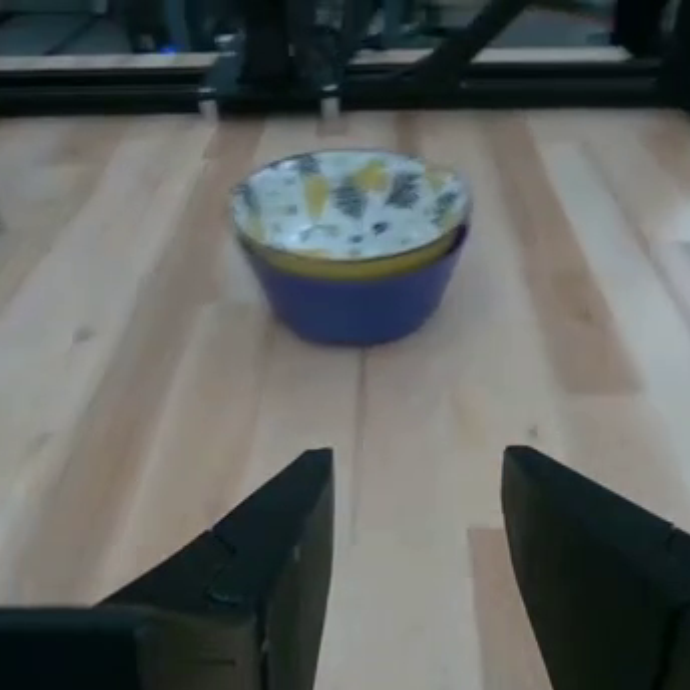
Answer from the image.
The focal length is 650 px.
For a straight-on approach to the top bowl at x=346, y=213, shift the end effector 23 millimeters left and 11 millimeters up.
The lateral move that lines the hand up with the solid blue mini bowl at x=341, y=311 is 22 millimeters left.
